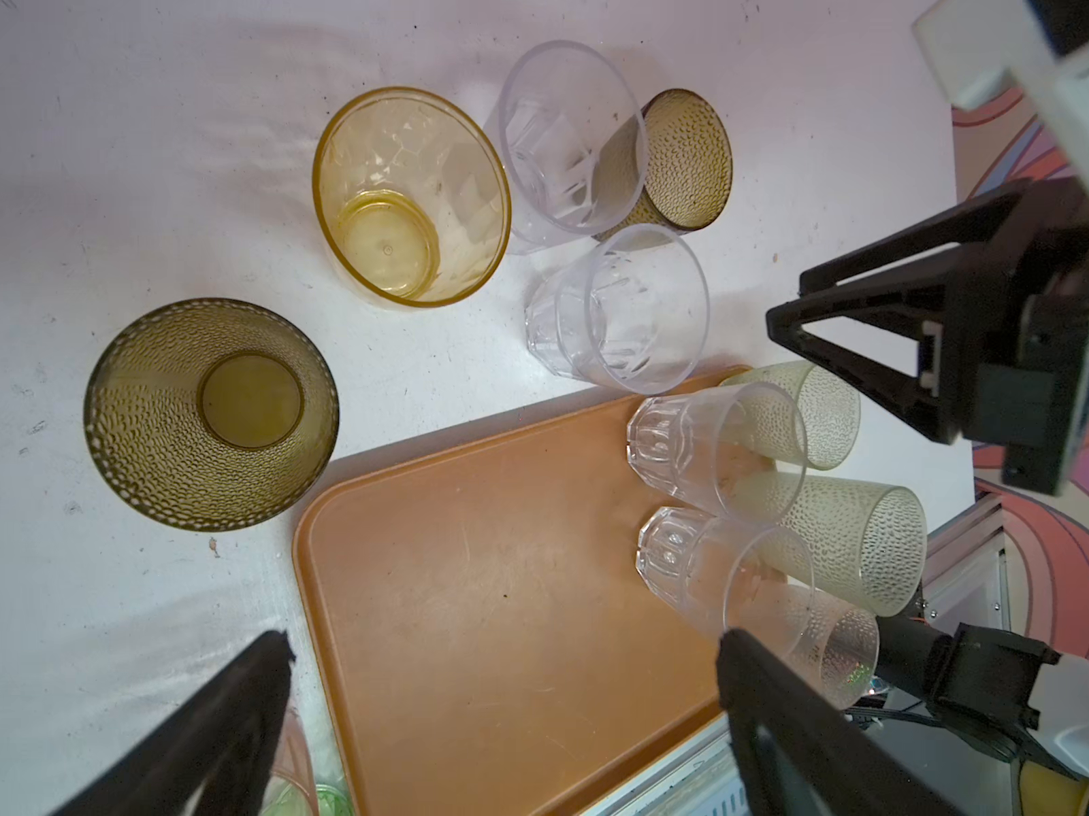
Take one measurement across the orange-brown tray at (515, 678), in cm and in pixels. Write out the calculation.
Physical span: about 23.6 cm
Edges: (325, 686), (648, 590)
Apparent span = sqrt((648 - 325)^2 + (686 - 590)^2) = 337 px
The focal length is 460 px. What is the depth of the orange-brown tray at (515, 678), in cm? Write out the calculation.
Depth = focal length * physical span / apparent span = 460 * 23.6 / 337 = 32.2 cm
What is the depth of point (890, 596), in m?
0.30
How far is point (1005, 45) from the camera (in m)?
0.12
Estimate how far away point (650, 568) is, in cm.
34.4
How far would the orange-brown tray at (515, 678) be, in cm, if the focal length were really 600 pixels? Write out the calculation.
Depth = focal length * physical span / apparent span = 600 * 23.6 / 337 = 42.0 cm
